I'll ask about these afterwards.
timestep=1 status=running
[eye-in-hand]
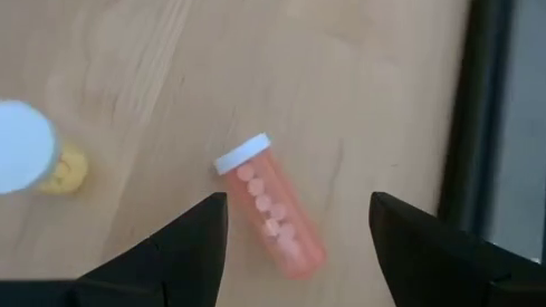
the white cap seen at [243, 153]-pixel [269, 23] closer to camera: The white cap seen at [243, 153]
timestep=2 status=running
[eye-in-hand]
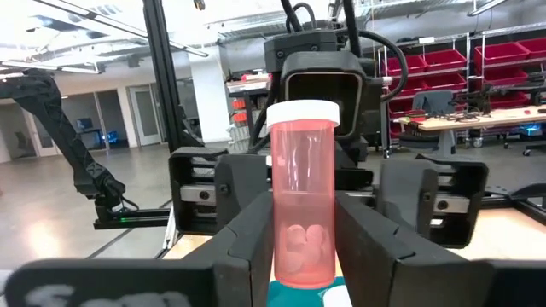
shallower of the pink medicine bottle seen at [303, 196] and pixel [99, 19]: The pink medicine bottle seen at [303, 196]
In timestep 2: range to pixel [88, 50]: 4929 mm
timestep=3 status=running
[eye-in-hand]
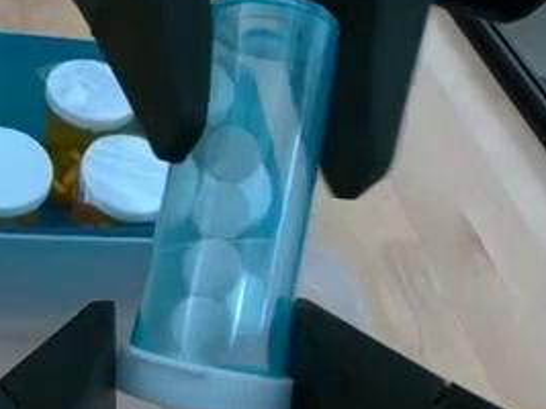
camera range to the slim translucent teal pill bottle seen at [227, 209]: 95 mm
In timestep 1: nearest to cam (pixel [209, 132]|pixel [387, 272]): Pixel [387, 272]
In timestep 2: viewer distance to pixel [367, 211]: 86 mm
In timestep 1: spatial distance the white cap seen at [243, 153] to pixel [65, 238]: 84 mm
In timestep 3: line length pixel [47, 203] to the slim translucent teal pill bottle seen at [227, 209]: 218 mm
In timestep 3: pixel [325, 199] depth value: 427 mm
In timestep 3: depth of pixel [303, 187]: 101 mm
